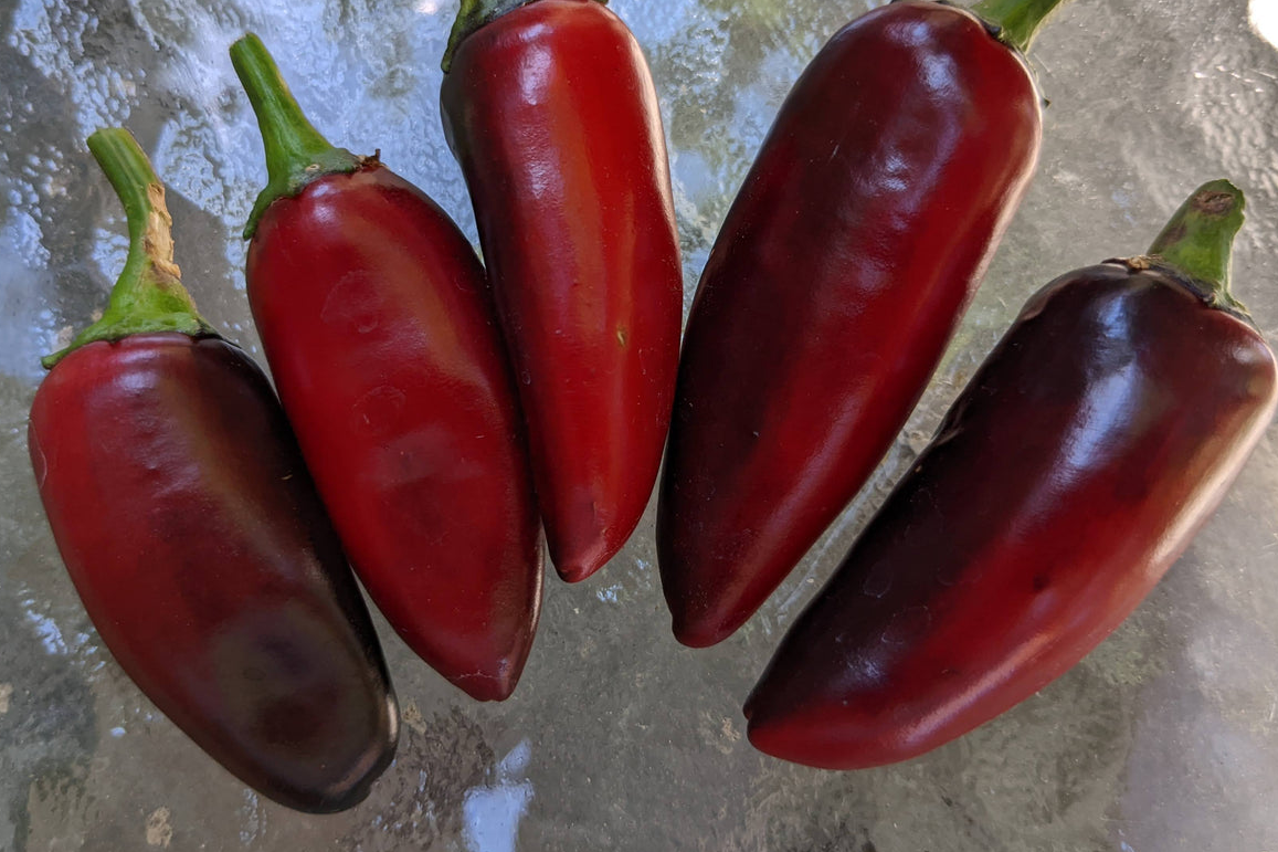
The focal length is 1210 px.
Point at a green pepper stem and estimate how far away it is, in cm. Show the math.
Position in the image: (147, 254)
Endpoints: (125, 130), (144, 332)
Size in pixels = √((144 - 125)² + (332 - 130)²) = 203 px
True size ≈ 2.3 cm
Depth = focal length · true size / size in pixels = 1210 · 2.3 / 203 = 13.7 cm
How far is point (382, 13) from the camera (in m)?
0.166
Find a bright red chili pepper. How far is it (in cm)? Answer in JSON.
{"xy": [849, 275], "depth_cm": 12.6}
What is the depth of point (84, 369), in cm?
12.4
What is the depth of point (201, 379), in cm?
12.6
